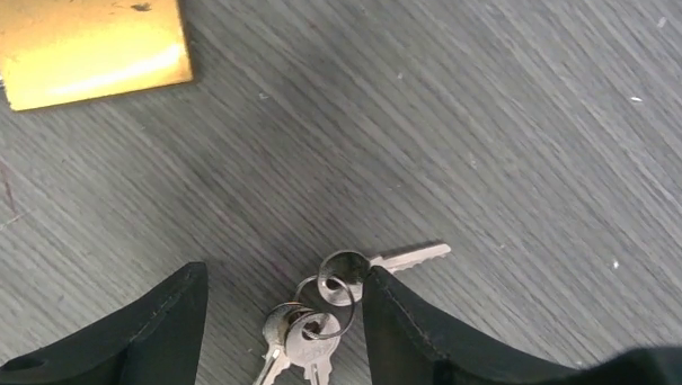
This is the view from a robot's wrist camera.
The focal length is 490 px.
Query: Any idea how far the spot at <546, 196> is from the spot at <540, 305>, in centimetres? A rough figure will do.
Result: Roughly 4 centimetres.
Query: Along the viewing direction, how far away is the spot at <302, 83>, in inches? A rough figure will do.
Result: About 6 inches.
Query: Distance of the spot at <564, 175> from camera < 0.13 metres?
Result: No
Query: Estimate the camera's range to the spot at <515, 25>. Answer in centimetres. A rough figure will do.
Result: Its depth is about 16 centimetres.
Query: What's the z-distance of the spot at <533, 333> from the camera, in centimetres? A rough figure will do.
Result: It's about 17 centimetres away.
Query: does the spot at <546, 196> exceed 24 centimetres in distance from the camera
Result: No
